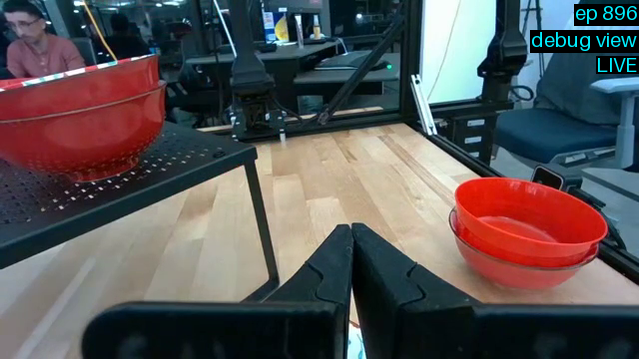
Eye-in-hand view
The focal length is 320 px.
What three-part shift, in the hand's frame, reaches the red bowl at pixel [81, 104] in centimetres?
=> The move is 15.0 cm to the left, 3.5 cm up and 9.2 cm forward.
